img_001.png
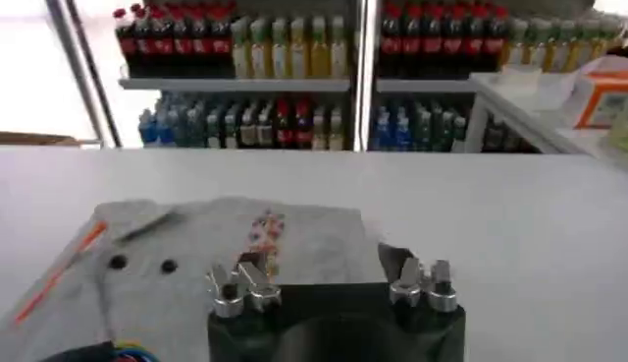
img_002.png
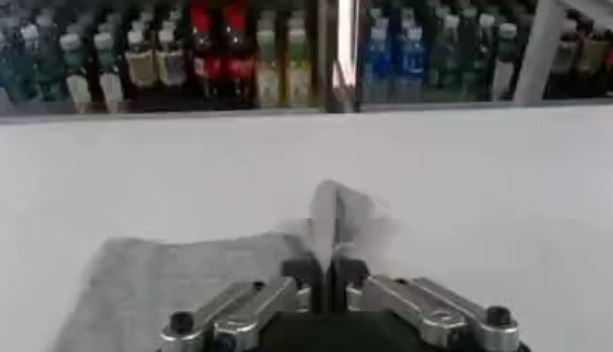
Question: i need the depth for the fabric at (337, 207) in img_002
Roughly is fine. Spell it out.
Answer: twenty-six centimetres

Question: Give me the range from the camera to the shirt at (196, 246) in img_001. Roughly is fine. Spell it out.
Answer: thirty-three centimetres

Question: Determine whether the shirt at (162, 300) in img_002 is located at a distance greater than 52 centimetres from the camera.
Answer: nope

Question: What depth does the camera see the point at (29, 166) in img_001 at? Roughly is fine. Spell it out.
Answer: forty-nine centimetres

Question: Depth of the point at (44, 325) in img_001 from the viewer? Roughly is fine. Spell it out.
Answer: twenty-six centimetres

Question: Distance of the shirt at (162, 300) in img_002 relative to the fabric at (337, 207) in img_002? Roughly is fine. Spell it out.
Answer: ten centimetres

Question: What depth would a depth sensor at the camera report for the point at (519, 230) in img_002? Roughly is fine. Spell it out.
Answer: twenty-five centimetres

